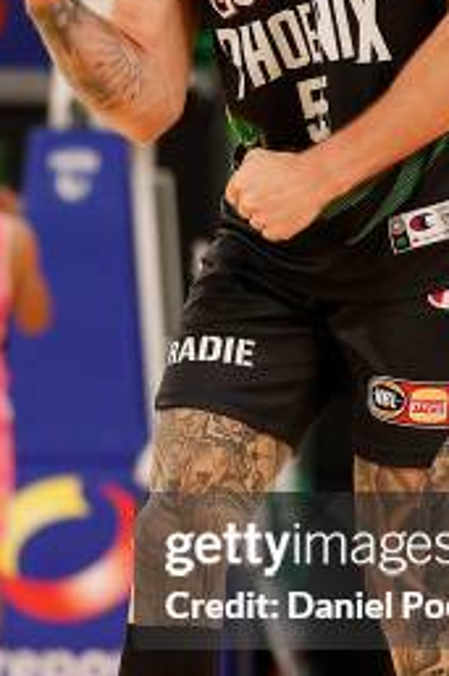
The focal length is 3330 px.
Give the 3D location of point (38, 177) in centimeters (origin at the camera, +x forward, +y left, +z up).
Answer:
(1278, 72, 62)

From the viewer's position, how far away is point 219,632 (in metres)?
5.26

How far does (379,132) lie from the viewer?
16.8ft

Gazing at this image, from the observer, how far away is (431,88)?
5126 millimetres

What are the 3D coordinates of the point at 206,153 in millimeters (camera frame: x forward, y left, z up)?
(16368, 90, 904)

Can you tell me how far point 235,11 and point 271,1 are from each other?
2.9 inches

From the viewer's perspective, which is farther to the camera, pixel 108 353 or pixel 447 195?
pixel 108 353

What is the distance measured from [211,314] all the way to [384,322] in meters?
0.28

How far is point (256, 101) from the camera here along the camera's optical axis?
17.6ft

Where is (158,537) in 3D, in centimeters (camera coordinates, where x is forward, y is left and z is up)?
(524, 10, -31)

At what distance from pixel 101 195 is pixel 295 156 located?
762 centimetres

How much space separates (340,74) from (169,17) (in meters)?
0.33

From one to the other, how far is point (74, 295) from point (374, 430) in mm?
7435

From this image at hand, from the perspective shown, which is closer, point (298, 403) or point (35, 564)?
point (298, 403)

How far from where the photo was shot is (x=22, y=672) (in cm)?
1273

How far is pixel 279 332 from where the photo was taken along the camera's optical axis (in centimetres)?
534

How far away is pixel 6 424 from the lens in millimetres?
11981

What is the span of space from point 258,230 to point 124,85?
321 mm

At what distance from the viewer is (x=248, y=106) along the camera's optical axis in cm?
537

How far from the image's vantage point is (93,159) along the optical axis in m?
12.7

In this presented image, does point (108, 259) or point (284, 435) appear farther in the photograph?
point (108, 259)
